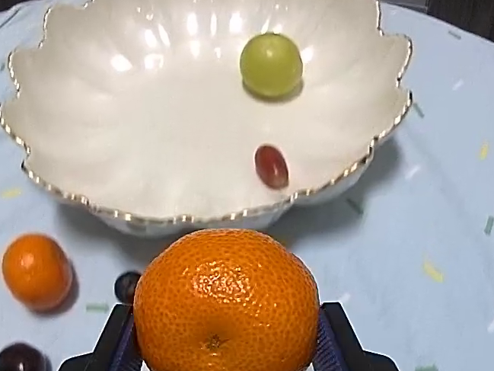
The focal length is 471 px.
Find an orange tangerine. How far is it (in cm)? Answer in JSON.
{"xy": [227, 327], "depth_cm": 10.1}
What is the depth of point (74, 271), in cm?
28.2
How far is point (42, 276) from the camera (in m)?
0.244
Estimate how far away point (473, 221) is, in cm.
27.9
